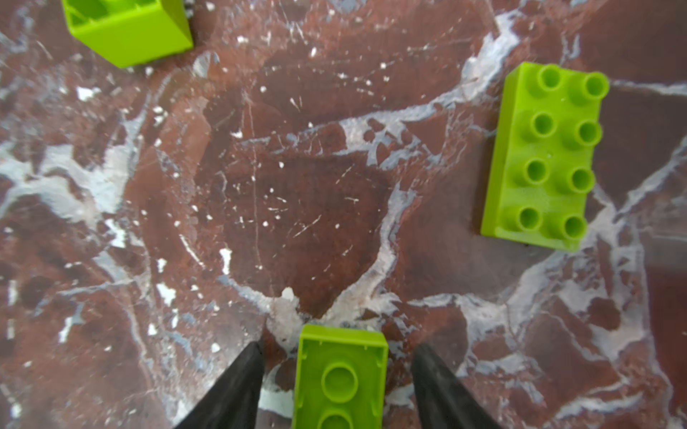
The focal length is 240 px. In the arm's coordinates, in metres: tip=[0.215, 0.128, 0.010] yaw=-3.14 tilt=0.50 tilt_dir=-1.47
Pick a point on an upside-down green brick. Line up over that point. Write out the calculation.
Upside-down green brick: pixel (340, 379)
Going straight down, the gripper lands at: (331, 354)
Error right in the picture ≈ 0.004 m
Error up in the picture ≈ -0.006 m
Picture right, in the arm's axes = (cos(yaw), sin(yaw)) = (cos(-3.14), sin(-3.14)) = (-1.000, -0.002)
Picture up, in the arm's axes = (-sin(yaw), cos(yaw)) = (0.002, -1.000)
Move = error right × picture right + error up × picture up = 0.004 × (-1.000, -0.002) + (-0.006) × (0.002, -1.000) = (-0.004, 0.006) m
Goal = tip + move = (0.215, 0.128) + (-0.004, 0.006) = (0.211, 0.134) m
Length of the move = √((-0.004)² + 0.006²) = 0.007 m
Lined up before moving (within 0.02 m)? 0.007 < 0.02, so yes
